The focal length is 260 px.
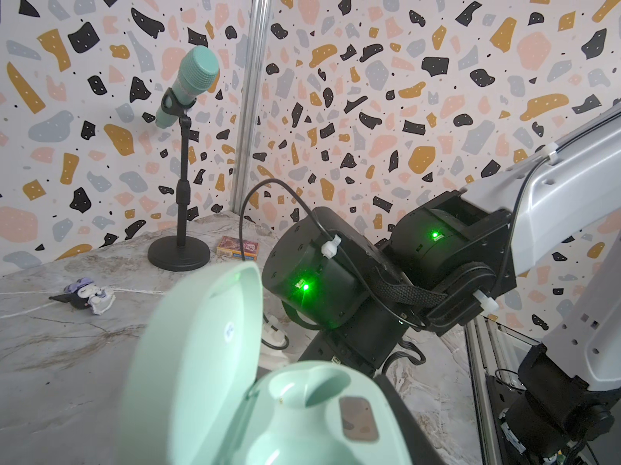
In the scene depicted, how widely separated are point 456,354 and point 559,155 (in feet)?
1.398

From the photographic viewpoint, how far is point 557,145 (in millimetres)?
201

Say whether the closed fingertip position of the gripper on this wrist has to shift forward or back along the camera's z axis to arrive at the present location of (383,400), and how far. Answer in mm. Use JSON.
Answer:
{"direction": "back", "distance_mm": 24}

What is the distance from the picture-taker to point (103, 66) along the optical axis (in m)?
0.448

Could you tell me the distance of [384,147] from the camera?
66.3 cm

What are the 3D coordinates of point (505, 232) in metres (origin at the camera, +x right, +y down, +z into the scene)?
(0.128, 0.000, 0.168)

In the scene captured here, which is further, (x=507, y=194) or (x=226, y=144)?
(x=226, y=144)

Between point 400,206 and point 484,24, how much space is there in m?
0.377

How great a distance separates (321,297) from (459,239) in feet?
0.337

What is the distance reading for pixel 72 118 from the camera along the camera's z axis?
43.6 centimetres

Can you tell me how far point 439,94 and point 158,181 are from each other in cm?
66.2

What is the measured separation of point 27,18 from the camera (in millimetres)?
362

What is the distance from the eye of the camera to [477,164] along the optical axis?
0.590 meters

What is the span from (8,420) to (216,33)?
0.693 meters

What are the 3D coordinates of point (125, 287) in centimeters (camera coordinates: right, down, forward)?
(-30.7, 8.7, 43.7)

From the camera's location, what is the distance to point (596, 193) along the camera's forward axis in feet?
0.583

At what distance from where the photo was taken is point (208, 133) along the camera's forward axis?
0.685m

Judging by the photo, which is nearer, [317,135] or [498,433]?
[498,433]

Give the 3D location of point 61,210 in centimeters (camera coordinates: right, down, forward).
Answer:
(-43.1, -3.5, 46.4)

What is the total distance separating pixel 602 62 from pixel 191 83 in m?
0.710

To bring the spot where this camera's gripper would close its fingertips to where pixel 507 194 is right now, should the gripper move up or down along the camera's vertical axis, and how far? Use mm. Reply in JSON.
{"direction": "up", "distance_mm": 80}

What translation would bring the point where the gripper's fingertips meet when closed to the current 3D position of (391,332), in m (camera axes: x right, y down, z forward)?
(0.062, 0.017, 0.105)

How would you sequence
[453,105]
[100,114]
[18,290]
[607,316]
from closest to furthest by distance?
1. [607,316]
2. [18,290]
3. [100,114]
4. [453,105]

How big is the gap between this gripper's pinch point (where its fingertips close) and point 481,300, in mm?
138

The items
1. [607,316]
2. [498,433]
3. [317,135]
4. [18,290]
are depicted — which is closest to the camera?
[607,316]

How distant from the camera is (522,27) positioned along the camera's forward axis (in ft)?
1.679

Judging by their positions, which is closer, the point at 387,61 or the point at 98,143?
the point at 98,143
